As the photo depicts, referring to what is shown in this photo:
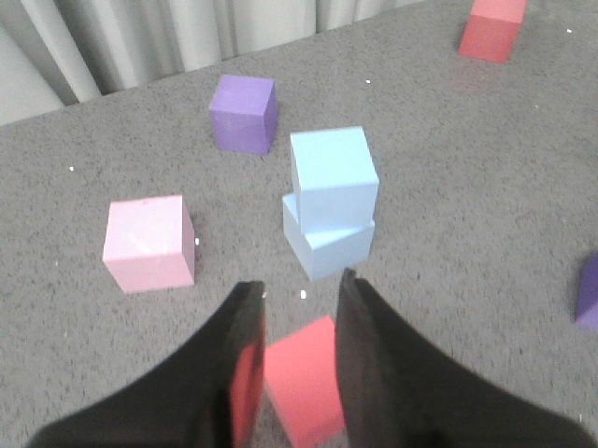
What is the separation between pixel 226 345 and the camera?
82 mm

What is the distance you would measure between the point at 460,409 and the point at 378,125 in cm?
50.0

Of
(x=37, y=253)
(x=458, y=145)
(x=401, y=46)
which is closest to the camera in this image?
(x=37, y=253)

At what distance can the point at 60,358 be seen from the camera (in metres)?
0.379

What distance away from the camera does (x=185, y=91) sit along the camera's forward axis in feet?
1.910

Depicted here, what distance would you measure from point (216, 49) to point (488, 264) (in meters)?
0.436

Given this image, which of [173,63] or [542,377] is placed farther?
[173,63]

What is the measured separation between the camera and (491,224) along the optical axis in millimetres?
455

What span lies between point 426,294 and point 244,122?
0.813 feet

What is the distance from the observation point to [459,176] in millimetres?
492

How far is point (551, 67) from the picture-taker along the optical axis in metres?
0.604

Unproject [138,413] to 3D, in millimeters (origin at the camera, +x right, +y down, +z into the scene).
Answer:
(-21, 28, 62)

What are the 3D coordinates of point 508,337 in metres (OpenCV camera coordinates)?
(0.174, 0.112, 0.385)

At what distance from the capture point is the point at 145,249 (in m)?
0.370

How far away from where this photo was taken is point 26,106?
552 millimetres

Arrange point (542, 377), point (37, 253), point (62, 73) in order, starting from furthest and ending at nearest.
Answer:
point (62, 73)
point (37, 253)
point (542, 377)

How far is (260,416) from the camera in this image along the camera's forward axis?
13.70 inches

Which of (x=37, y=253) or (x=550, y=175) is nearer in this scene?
(x=37, y=253)

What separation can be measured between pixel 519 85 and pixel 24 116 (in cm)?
61.3

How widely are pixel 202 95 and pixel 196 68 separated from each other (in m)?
0.065

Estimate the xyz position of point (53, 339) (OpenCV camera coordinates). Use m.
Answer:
(-0.207, 0.114, 0.388)

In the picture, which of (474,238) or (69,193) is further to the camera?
(69,193)

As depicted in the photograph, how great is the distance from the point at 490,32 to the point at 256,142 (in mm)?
336
